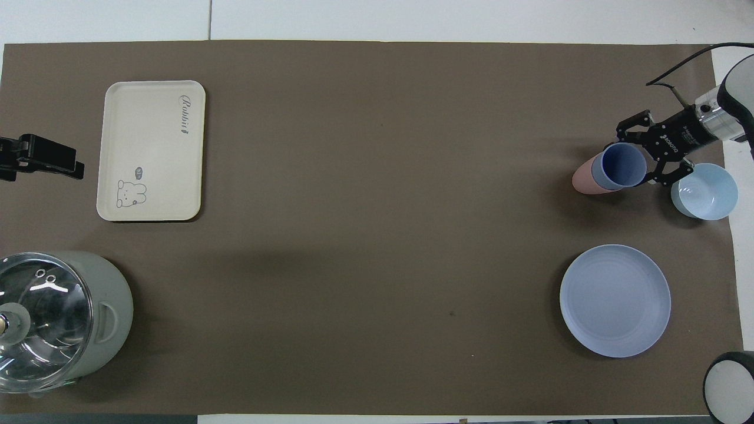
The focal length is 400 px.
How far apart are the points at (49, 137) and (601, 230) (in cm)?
120.6
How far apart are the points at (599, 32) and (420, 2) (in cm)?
40.9
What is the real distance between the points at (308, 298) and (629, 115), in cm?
79.7
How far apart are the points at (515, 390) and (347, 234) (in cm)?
46.6
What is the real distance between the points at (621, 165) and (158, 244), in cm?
94.5
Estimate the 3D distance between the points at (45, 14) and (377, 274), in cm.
95.8
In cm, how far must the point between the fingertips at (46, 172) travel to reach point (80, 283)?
27.4
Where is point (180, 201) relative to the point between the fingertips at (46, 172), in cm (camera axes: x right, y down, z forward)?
1.4, 2.9, 32.7
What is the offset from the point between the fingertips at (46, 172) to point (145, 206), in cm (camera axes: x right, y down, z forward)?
-6.1, 4.0, 32.8
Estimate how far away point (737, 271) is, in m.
0.842
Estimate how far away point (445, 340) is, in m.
0.827
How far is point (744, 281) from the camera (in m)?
0.841
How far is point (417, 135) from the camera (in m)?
0.880
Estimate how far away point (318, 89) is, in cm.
88.9
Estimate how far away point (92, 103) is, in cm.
88.6
